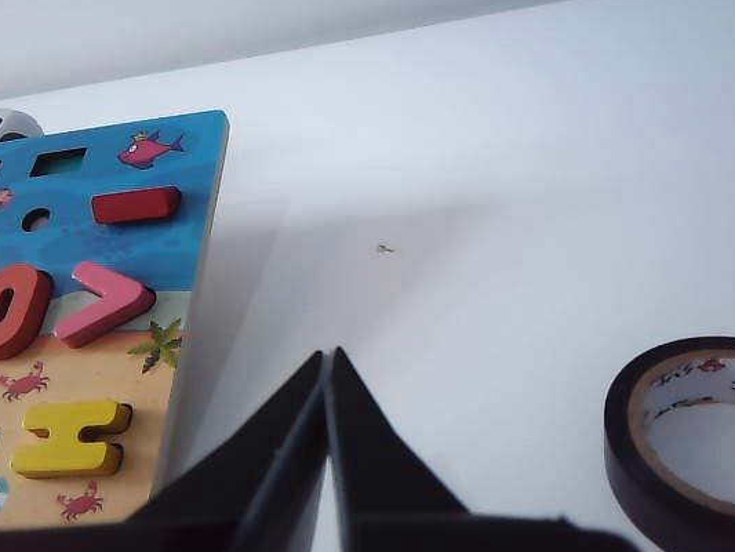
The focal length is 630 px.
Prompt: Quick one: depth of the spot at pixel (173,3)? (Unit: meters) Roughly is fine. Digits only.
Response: 0.53

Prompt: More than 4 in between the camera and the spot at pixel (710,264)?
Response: Yes

